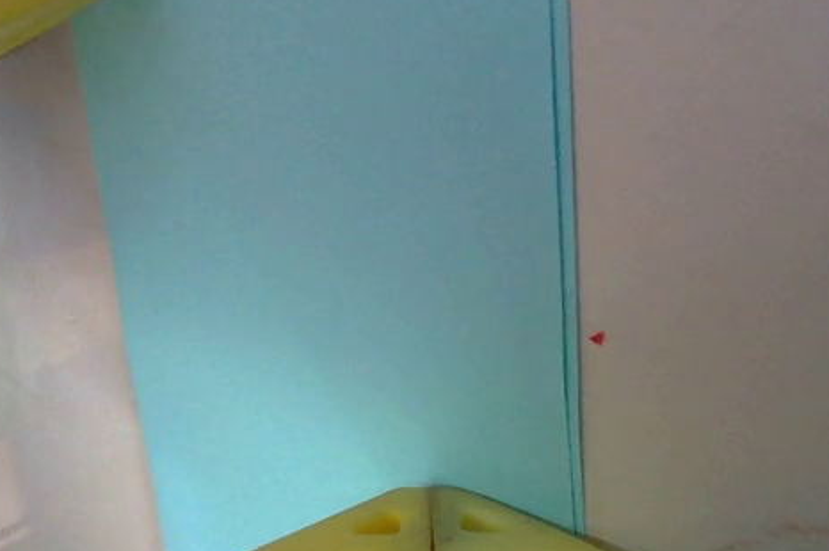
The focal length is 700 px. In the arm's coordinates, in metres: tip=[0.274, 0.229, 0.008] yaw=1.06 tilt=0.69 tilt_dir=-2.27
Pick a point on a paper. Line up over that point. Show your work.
Paper: at (322, 203)
Going straight down, the gripper lands at: (437, 521)
Gap right in the picture ≈ -0.020 m
Gap up in the picture ≈ 0.042 m
Picture right, in the arm's axes = (cos(yaw), sin(yaw)) = (cos(1.06), sin(1.06)) = (0.489, 0.872)
Picture up, in the arm's axes = (-sin(yaw), cos(yaw)) = (-0.872, 0.489)
Move = gap right × picture right + gap up × picture up = -0.020 × (0.489, 0.872) + 0.042 × (-0.872, 0.489) = (-0.046, 0.003) m
Target = tip + move = (0.274, 0.229) + (-0.046, 0.003) = (0.228, 0.232) m
Length of the move = √((-0.046)² + 0.003²) = 0.046 m
Lined up to begin with (within 0.02 m)? 0.046 ≥ 0.02, so no
